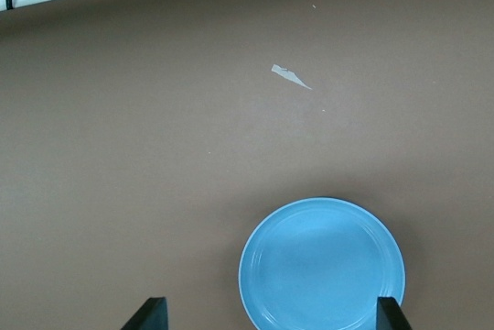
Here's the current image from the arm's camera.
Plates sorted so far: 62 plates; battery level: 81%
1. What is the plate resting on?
The plate is resting on a plain, flat surface.
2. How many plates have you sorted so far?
I have sorted 62 plates so far.
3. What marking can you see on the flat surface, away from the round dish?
A small, pale, elongated patch
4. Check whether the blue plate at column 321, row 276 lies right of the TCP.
Yep.
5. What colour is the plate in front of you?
Light blue
